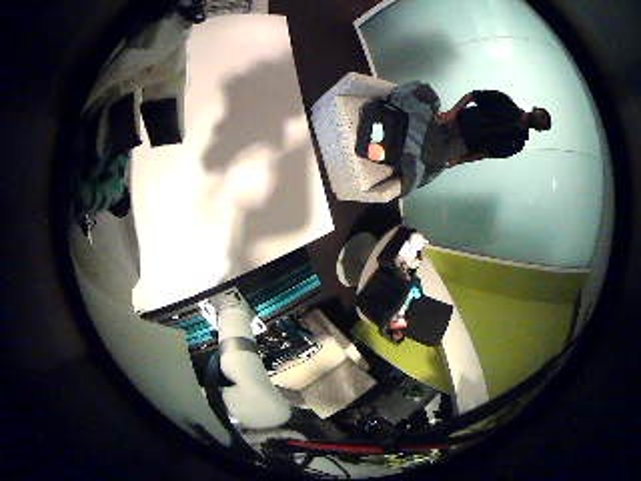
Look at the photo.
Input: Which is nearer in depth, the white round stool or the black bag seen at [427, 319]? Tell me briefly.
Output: The black bag is in front.
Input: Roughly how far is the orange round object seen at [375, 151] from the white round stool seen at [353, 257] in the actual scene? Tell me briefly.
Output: About 113.5 cm, straight-line.
